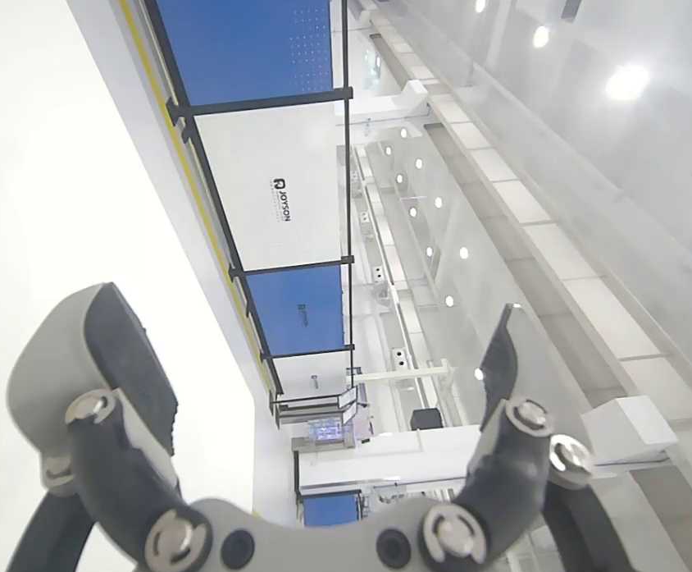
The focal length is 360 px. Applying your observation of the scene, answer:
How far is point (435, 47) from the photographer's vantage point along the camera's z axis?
17.584 feet

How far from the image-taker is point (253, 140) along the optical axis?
1726 millimetres

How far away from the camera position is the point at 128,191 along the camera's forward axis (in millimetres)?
352

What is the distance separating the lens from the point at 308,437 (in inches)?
141.17

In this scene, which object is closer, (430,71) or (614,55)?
(614,55)

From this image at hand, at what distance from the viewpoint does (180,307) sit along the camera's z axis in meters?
0.49

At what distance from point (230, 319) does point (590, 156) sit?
349.2 centimetres

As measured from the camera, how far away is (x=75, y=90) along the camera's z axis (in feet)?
0.89

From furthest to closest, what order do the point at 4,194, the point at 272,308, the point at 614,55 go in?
the point at 614,55 > the point at 272,308 > the point at 4,194

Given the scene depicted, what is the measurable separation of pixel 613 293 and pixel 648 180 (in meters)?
1.03

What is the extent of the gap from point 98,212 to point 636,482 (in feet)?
14.53

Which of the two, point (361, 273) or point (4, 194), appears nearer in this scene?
point (4, 194)

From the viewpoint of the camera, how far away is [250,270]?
2.29 m

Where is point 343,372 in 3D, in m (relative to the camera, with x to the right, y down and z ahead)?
(-0.048, 0.732, 3.110)

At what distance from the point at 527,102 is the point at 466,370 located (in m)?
3.22

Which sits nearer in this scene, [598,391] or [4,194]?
[4,194]

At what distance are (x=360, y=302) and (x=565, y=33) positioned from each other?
3740 millimetres

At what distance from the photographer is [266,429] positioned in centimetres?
280.0

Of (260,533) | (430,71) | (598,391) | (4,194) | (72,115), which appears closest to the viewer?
(260,533)

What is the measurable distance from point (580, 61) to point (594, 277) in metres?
1.97

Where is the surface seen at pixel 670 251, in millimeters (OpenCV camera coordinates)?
(2482, -281, 3077)

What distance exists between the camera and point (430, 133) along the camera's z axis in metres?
5.56

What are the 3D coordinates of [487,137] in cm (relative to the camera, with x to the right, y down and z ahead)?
(174.4, -188.1, 472.9)
